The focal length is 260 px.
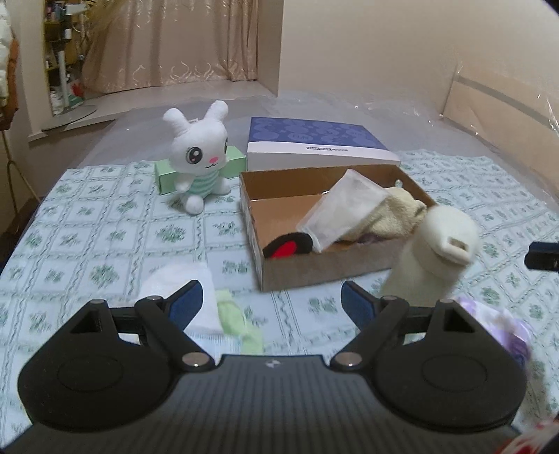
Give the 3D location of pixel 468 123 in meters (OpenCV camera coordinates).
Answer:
(1.274, -0.635, 1.245)

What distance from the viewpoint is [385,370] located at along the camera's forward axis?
0.174ft

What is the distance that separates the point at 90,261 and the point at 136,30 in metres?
1.892

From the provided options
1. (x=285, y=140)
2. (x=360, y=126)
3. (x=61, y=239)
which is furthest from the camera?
(x=360, y=126)

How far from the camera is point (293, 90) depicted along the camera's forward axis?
4.018ft

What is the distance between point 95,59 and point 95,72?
104 millimetres

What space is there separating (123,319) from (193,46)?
201.7cm

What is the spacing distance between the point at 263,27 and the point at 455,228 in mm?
1713

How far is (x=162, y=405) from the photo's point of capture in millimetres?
42

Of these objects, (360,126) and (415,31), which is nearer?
(360,126)

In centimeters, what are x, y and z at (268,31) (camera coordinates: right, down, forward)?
(-2.0, -109.7, 121.4)

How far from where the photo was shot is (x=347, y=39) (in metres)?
1.082

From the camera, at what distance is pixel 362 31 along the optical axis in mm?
1058

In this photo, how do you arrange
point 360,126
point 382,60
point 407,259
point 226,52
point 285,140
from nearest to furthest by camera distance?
point 407,259, point 285,140, point 360,126, point 382,60, point 226,52

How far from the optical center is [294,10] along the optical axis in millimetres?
951

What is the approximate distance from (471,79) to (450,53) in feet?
0.743

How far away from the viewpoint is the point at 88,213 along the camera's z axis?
1.366 ft

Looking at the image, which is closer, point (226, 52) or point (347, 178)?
point (347, 178)

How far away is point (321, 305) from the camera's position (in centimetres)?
31.7

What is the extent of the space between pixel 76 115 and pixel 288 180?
1.370 meters

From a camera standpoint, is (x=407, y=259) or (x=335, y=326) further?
(x=335, y=326)

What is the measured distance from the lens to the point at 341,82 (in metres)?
1.234

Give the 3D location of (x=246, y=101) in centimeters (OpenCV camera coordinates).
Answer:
(-11.5, -52.6, 105.7)
